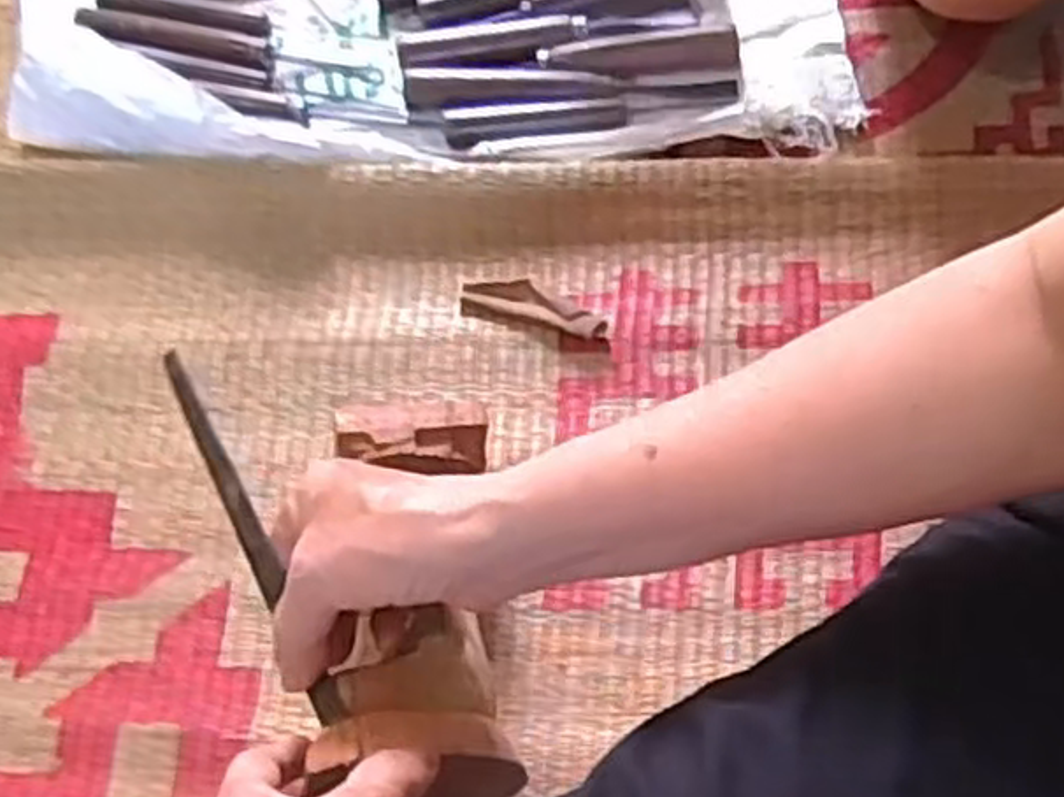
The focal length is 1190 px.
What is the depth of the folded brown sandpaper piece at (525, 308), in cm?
64.3
